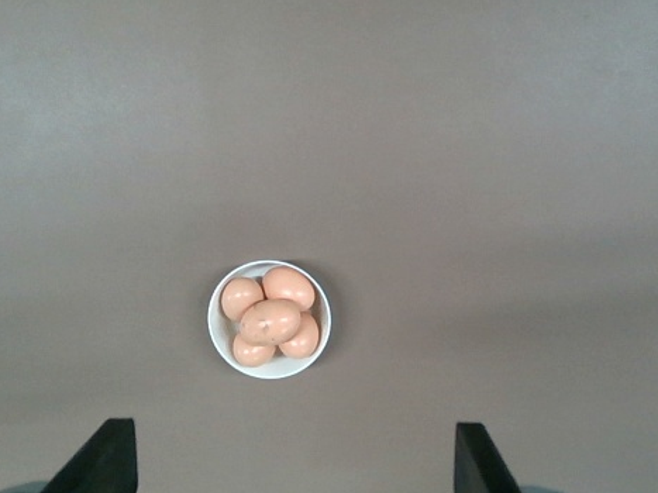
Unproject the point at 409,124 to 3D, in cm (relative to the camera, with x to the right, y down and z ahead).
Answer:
(7.9, -12.0, 53.4)

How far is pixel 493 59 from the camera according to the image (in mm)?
522

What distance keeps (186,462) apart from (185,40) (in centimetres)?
44.2

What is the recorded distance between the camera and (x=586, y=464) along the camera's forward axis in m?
0.589

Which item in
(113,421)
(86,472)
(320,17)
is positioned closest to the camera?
(86,472)

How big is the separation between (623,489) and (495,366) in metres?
0.203

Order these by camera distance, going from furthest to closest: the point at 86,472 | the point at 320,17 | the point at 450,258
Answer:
the point at 450,258, the point at 320,17, the point at 86,472

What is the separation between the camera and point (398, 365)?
57.6 centimetres

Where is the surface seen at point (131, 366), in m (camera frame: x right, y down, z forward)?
(-0.209, 0.127, 0.581)

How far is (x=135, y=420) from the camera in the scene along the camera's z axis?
591 millimetres

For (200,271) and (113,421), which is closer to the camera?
(113,421)

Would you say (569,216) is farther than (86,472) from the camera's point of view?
Yes

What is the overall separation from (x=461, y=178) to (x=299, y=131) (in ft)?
0.550

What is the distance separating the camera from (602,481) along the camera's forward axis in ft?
1.939

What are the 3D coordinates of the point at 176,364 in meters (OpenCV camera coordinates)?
(-0.161, 0.124, 0.580)

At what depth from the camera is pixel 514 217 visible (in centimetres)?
54.8

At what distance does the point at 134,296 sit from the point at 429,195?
320 mm

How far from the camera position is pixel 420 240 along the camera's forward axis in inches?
21.78

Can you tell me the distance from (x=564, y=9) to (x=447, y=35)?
0.377 feet

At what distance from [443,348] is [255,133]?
29.3 centimetres

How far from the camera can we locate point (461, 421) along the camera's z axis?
1.917ft

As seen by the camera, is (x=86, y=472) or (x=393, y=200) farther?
(x=393, y=200)

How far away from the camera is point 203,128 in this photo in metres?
0.537
